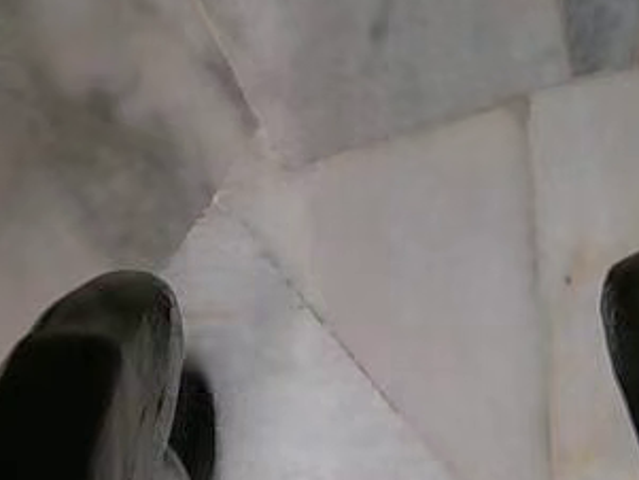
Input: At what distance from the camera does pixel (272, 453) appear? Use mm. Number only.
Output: 601
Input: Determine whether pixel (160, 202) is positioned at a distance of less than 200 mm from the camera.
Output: No.
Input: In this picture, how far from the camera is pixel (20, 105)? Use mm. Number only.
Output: 601
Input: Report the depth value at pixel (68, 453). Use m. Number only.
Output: 0.06
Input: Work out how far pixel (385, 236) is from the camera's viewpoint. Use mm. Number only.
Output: 615
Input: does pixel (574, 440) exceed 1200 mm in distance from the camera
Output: No.
